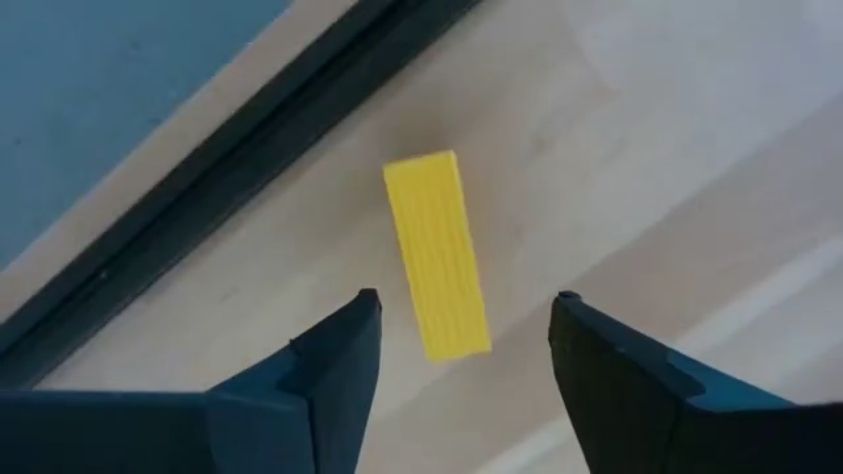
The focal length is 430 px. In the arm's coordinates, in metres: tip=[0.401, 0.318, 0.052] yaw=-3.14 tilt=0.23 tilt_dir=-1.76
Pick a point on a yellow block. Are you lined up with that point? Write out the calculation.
Yellow block: pixel (436, 256)
Spot straight below the gripper: (450, 284)
Error right in the picture ≈ -0.005 m
Error up in the picture ≈ 0.010 m
Picture right, in the arm's axes = (cos(yaw), sin(yaw)) = (cos(-3.14), sin(-3.14)) = (-1.000, -0.002)
Picture up, in the arm's axes = (-sin(yaw), cos(yaw)) = (0.002, -1.000)
Move = error right · picture right + error up · picture up = -0.005 · (-1.000, -0.002) + 0.010 · (0.002, -1.000) = (0.005, -0.010) m
New position = tip + move = (0.401, 0.318) + (0.005, -0.010) = (0.406, 0.308) m
Distance to move = √(0.005² + (-0.010)²) = 0.011 m
Lined up (within 0.02 m)? 0.011 < 0.02, so yes
